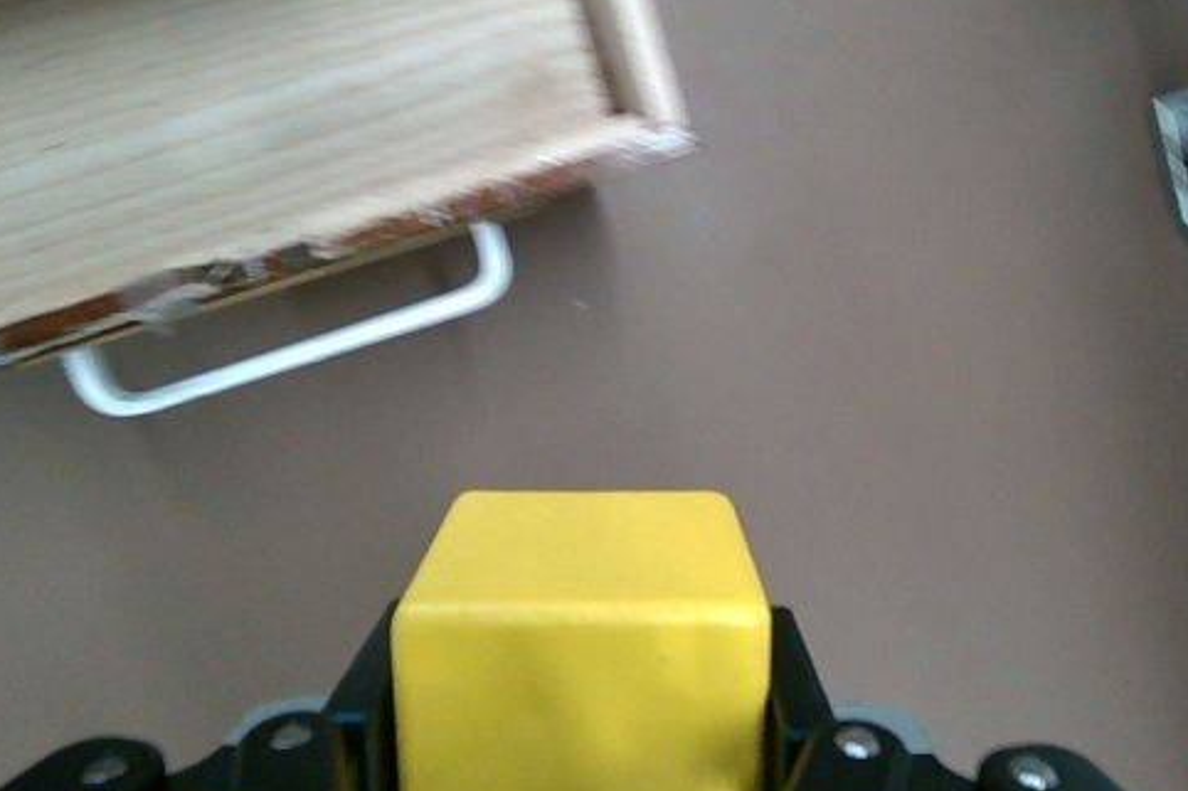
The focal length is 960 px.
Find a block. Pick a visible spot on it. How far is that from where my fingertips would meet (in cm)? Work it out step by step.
Where the fingertips would meet: at (599, 656), depth: about 16.4 cm
Block: at (582, 636), depth: about 12.9 cm
Forward = object depth - fingertip depth = 12.9 - 16.4 = -3.5 cm
Right of the fingertips: about 0.0 cm
Down from the fingertips: about -1.5 cm
Straight-line distance = sqrt(forward^2 + right^2 + down^2) = sqrt((-3.5)^2 + 0.0^2 + (-1.5)^2) = 3.8 cm
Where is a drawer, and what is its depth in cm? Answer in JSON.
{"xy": [176, 97], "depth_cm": 38.9}
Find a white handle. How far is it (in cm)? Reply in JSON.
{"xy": [89, 373], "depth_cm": 36.8}
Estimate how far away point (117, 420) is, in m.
0.502
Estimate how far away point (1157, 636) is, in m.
0.606
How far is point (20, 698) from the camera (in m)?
0.498
